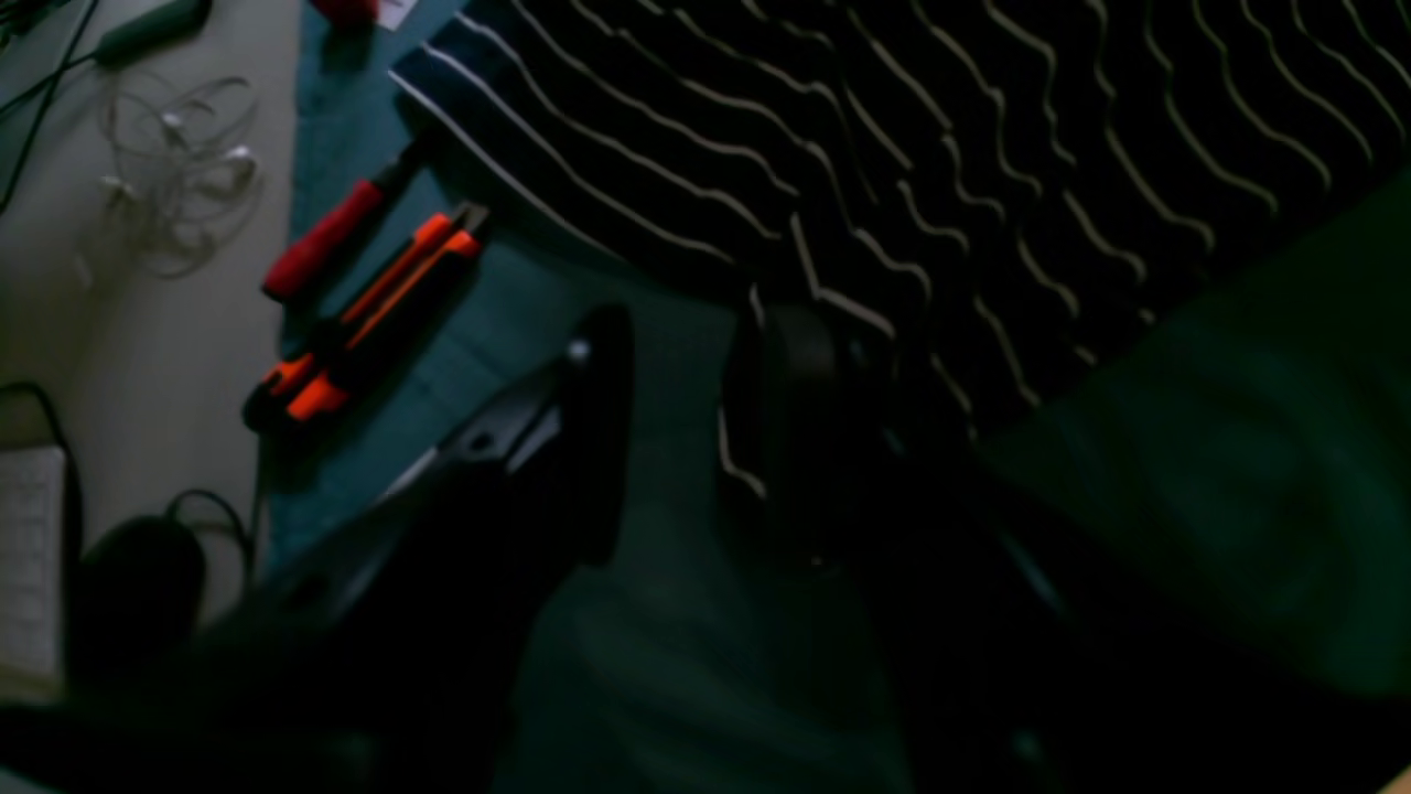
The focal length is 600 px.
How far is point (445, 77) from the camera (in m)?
0.331
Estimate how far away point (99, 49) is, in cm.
44.0
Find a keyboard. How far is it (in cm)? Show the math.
Pixel: (31, 467)
Endpoints: (32, 449), (32, 676)
Size in the image = 676 − 449 = 227 px
Actual size ≈ 12.2 cm
Distance from the camera = focal length × actual size / size in the image = 600 × 12.2 / 227 = 32.2 cm
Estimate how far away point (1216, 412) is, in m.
0.217
